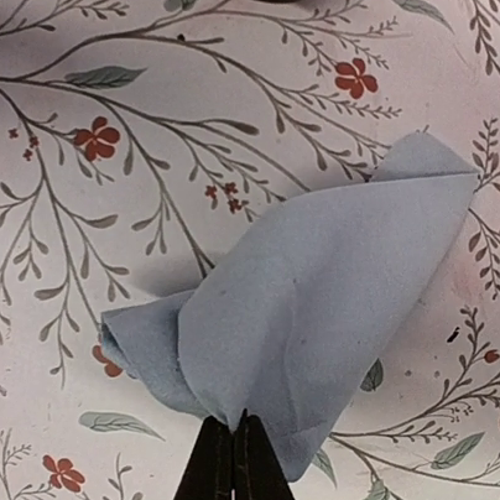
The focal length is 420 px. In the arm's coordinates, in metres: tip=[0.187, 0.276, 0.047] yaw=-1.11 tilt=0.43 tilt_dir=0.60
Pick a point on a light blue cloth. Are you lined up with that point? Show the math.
Light blue cloth: pixel (245, 321)
Where the gripper would land: (239, 372)
Offset right in the picture: about 0.003 m
Offset up in the picture: about 0.025 m
Picture right, in the arm's axes = (cos(yaw), sin(yaw)) = (cos(-1.11), sin(-1.11)) = (0.445, -0.896)
Picture up, in the arm's axes = (-sin(yaw), cos(yaw)) = (0.896, 0.445)
Move = offset right * picture right + offset up * picture up = 0.003 * (0.445, -0.896) + 0.025 * (0.896, 0.445) = (0.024, 0.008) m
New position = tip + move = (0.187, 0.276) + (0.024, 0.008) = (0.211, 0.284) m
Length of the move = sqrt(0.024^2 + 0.008^2) = 0.025 m
Lined up (within 0.02 m)? 0.025 >= 0.02, so no
